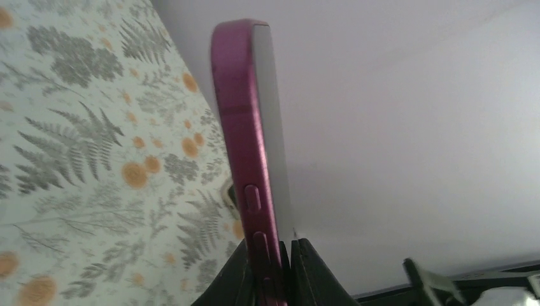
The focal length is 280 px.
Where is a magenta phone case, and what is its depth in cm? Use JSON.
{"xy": [231, 49], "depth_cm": 5.4}
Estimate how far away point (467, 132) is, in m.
0.596
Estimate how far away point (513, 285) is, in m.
0.376
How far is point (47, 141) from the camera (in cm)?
31.2
